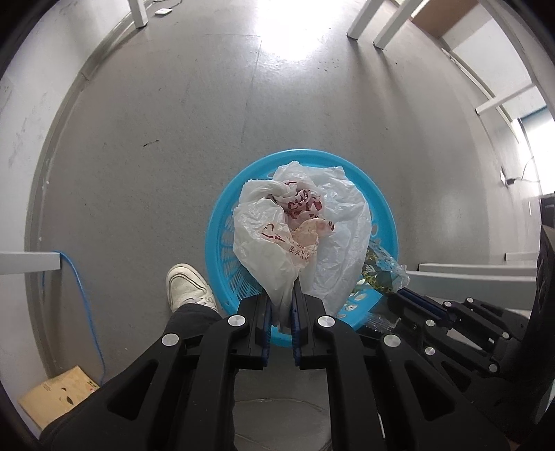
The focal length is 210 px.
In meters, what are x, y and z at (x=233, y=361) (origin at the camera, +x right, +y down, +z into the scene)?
(-0.018, 0.049, 0.067)

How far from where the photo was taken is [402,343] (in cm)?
6.1

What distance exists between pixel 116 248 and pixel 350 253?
54.7cm

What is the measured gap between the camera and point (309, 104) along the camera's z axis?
565 mm

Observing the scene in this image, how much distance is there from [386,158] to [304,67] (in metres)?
0.42

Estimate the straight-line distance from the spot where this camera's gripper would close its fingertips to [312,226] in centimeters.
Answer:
4.8

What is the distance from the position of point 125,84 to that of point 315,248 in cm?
82.3

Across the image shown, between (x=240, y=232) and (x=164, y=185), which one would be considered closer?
(x=240, y=232)

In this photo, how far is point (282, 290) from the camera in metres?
0.10

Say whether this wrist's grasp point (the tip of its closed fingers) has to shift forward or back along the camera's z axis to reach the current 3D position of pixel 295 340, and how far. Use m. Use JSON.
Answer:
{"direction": "back", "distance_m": 0.056}

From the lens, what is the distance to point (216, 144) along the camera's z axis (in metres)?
0.50

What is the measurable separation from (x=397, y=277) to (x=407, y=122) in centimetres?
76.4

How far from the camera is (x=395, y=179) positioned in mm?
597

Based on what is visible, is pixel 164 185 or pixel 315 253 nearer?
pixel 315 253

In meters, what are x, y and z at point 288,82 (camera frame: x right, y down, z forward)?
(0.025, -0.471, 0.561)

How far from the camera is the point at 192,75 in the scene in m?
0.50

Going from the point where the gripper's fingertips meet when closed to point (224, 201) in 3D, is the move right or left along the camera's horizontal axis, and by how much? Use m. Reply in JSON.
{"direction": "left", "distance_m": 0.068}

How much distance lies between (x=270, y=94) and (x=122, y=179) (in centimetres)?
48.7

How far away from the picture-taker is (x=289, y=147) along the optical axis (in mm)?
538

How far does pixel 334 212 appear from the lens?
0.18 metres

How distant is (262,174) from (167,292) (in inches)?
13.74

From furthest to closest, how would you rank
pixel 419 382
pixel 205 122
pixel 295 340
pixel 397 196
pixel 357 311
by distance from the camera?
pixel 397 196, pixel 205 122, pixel 357 311, pixel 295 340, pixel 419 382

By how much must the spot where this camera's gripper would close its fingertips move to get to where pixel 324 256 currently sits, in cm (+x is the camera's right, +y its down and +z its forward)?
(3.0, -1.7, 1.1)

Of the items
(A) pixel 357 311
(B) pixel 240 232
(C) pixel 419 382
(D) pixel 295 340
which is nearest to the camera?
(C) pixel 419 382

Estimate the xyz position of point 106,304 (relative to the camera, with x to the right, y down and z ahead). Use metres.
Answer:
(-0.466, 0.200, 0.400)

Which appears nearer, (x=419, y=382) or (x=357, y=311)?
(x=419, y=382)

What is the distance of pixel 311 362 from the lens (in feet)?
0.22
